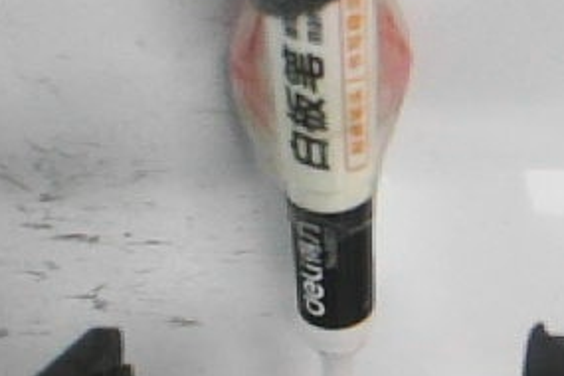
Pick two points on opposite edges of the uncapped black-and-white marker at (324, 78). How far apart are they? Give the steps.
Real size ≈ 2.9 cm
Opposite edges: (230, 78), (408, 78)
Apparent size = 408 − 230 = 178 px
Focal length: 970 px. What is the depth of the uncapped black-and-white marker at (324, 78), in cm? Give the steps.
Depth = focal length × real size / apparent size = 970 × 2.9 / 178 = 15.8 cm
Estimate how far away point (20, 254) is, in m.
0.193
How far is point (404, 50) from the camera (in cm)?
15.7
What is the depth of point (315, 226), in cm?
16.1
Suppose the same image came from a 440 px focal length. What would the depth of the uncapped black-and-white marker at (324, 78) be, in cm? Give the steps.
Depth = focal length × real size / apparent size = 440 × 2.9 / 178 = 7.2 cm
